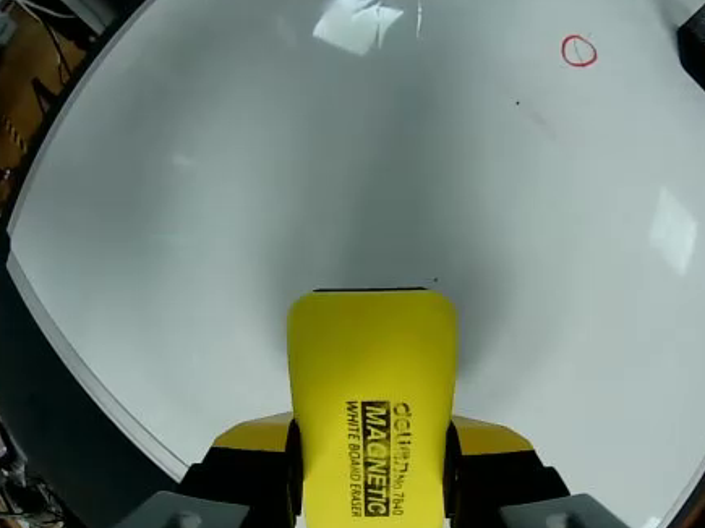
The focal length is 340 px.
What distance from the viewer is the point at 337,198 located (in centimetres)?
15.4

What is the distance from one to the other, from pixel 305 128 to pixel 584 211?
5.76 inches

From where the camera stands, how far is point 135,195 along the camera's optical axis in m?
0.166

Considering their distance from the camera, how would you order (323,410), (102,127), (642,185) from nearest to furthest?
(323,410) < (642,185) < (102,127)

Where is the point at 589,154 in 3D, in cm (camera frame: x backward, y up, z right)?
(-14.4, 6.0, 12.6)

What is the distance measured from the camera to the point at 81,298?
0.165m

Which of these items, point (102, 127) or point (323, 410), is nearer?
point (323, 410)

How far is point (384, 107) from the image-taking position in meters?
0.156

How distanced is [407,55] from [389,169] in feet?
0.227

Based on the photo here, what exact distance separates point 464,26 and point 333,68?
82mm

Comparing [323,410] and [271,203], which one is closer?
[323,410]

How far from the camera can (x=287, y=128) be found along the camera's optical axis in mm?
159

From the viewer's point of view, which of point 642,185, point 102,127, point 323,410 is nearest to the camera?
point 323,410

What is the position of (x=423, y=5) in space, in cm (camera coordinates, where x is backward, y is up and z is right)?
(-15.9, 15.6, 4.0)

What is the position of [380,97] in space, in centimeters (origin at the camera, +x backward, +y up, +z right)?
(-15.6, 8.3, 1.3)

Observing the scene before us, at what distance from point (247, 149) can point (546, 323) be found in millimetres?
169

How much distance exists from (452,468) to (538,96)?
0.589 feet

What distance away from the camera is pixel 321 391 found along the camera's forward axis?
87mm

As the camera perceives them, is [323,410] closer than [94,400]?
Yes

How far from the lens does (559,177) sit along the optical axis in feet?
0.477

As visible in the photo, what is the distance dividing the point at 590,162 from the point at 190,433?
258 millimetres

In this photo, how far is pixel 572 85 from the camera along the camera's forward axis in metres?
0.148

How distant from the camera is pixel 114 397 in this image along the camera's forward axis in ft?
0.518
